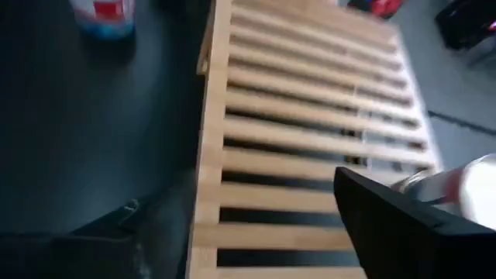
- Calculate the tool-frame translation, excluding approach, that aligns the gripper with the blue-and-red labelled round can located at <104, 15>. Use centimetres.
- left: 20.7 centimetres and up: 9.3 centimetres
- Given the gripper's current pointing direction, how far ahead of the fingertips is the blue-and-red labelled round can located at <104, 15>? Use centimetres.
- 28.5 centimetres
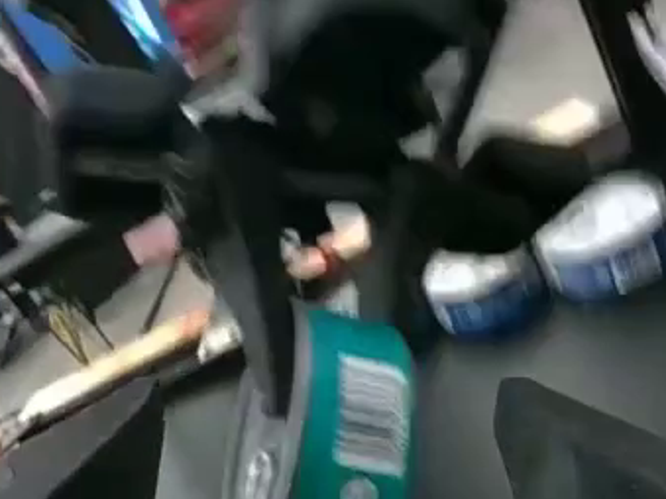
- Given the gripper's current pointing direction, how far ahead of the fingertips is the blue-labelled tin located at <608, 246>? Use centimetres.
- 28.3 centimetres
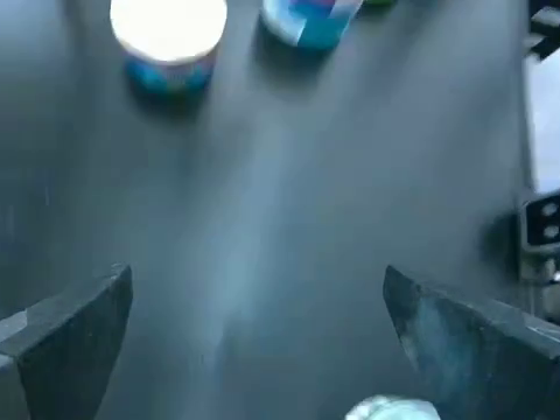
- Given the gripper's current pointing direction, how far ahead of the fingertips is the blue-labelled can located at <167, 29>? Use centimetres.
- 21.6 centimetres
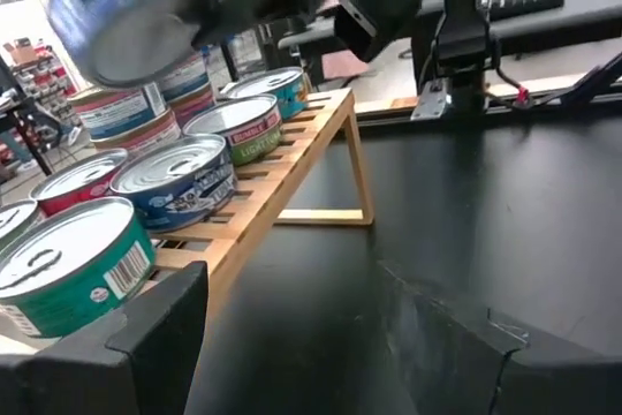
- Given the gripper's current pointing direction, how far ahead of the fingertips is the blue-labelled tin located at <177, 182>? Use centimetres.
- 12.4 centimetres
